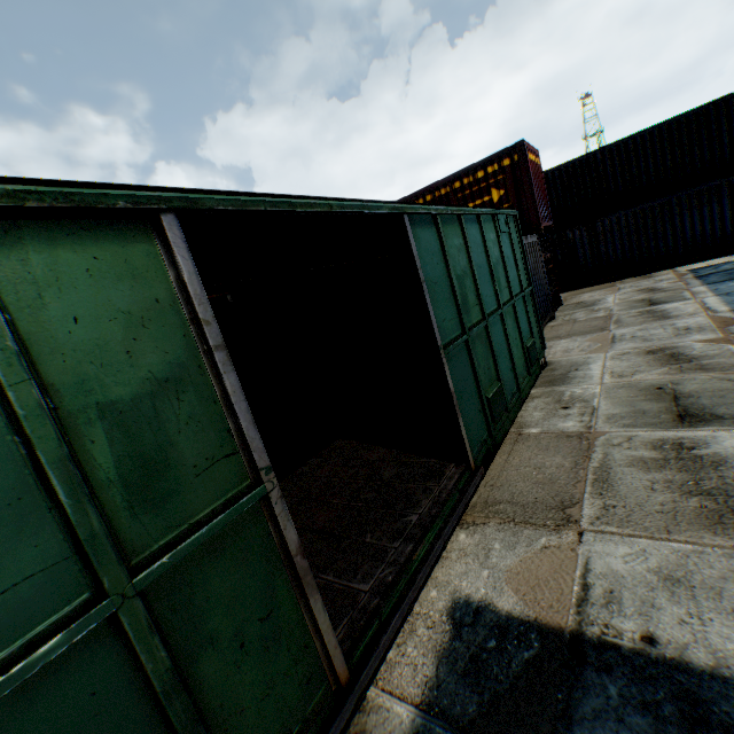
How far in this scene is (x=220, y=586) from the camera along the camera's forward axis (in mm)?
1888

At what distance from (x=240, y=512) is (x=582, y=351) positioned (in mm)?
8893

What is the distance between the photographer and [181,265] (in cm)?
189

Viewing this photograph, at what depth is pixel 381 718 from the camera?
8.11ft

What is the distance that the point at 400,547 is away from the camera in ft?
11.0

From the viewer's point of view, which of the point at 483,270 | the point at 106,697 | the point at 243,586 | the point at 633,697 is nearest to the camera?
the point at 106,697

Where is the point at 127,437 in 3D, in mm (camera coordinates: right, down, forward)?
(-1072, 316, 1646)

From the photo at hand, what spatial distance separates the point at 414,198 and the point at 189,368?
1452cm

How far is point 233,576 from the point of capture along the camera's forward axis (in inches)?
76.7

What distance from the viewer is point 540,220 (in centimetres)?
1241

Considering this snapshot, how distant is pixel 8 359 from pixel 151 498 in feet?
2.59

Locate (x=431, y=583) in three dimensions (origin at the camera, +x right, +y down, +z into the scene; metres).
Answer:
(0.61, 2.02, 3.44)

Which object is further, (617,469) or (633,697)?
(617,469)

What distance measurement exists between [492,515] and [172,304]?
3.80 meters

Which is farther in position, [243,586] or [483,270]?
[483,270]

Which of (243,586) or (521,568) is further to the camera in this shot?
(521,568)

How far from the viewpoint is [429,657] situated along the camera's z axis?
277cm

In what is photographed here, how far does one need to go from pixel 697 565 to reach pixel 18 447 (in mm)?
4296

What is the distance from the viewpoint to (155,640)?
158 cm

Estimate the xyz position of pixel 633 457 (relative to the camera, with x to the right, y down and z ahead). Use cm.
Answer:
(314, 106, 433)

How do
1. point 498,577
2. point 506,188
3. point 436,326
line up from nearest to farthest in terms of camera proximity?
point 498,577, point 436,326, point 506,188

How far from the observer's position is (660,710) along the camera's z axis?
6.84ft

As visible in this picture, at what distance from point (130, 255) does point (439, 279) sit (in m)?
3.42
